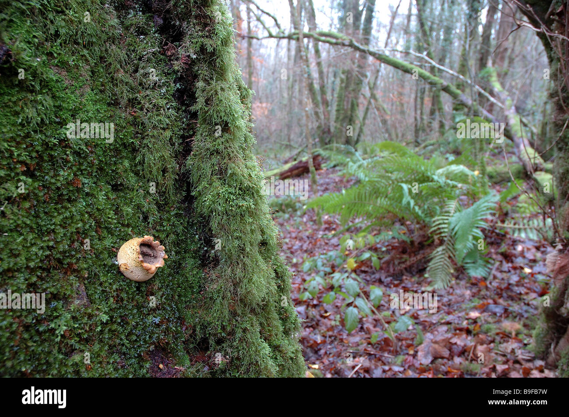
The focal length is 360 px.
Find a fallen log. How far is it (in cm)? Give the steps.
Pixel: (295, 168)
Endpoints: (265, 176), (321, 161)
Size in pixels = √((321 − 265)² + (176 − 161)²) = 58 px
Physical size ≈ 74.9 cm
Depth = focal length × physical size ÷ size in pixels = 360 × 74.9 ÷ 58 = 464.9 cm
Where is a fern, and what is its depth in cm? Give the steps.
Pixel: (414, 202)
Endpoints: (320, 152), (482, 237)
Size in pixels = √((482 − 320)² + (237 − 152)²) = 183 px
Physical size ≈ 115.1 cm
Depth = focal length × physical size ÷ size in pixels = 360 × 115.1 ÷ 183 = 226.4 cm
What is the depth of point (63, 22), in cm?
89.8
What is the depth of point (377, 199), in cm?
240.3
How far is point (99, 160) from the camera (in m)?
0.925
